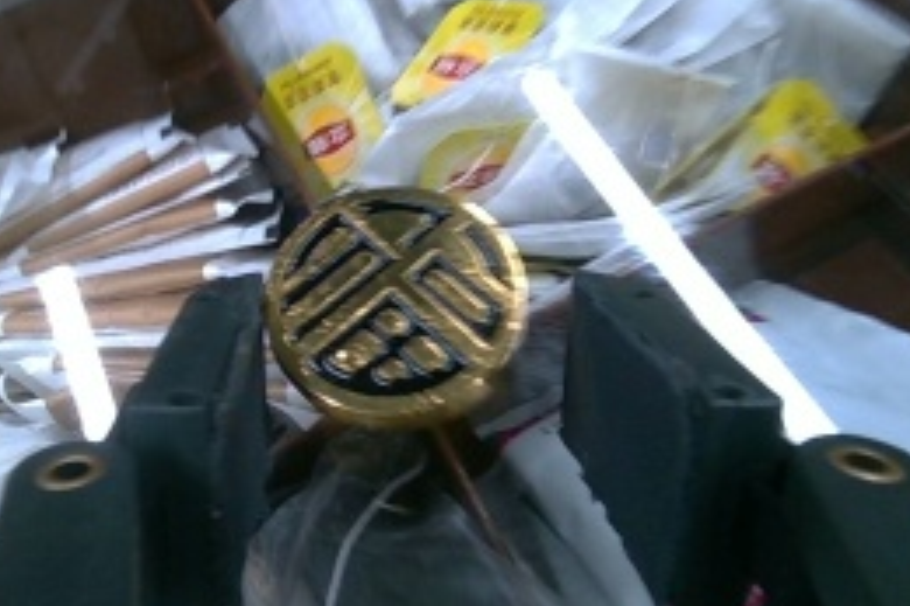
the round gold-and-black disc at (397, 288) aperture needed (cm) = 3.0
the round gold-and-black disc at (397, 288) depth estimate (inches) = 3.5
